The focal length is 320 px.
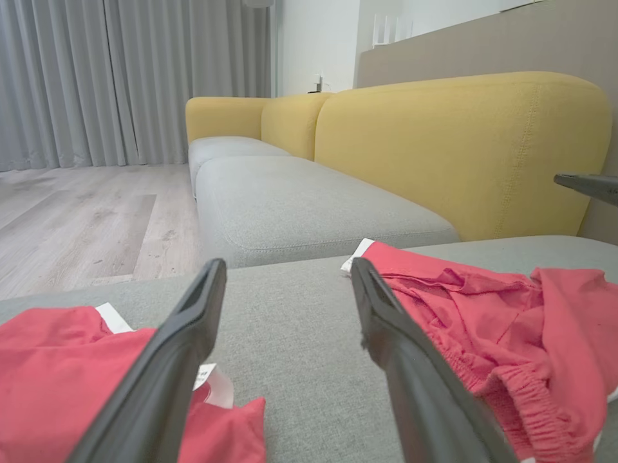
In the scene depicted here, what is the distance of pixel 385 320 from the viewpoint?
3.13 inches

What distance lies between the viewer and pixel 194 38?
3043 mm

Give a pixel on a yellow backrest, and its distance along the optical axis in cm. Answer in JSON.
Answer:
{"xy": [456, 141], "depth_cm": 80.9}

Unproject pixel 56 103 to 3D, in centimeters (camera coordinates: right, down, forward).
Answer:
(-235.8, -120.6, 277.5)

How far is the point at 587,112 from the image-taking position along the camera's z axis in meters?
0.685

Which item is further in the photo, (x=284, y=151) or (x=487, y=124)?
(x=284, y=151)

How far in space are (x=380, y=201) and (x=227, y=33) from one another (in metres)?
3.170

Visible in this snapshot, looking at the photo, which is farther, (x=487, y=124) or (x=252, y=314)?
(x=487, y=124)

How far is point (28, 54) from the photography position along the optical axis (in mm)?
2564

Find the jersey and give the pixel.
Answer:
(24,373)

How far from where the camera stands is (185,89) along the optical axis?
315.5 cm

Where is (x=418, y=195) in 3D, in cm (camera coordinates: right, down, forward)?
(31.3, -10.4, 93.3)

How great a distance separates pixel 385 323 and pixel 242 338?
22.2 centimetres

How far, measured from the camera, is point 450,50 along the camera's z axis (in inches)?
47.50

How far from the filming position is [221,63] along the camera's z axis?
320.8cm

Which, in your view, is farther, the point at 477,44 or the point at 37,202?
the point at 37,202

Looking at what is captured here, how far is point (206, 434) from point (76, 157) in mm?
3700

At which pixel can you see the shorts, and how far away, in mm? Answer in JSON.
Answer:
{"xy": [519, 315], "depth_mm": 266}

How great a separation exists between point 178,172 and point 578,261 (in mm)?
2909

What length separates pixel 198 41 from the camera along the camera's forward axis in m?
3.066
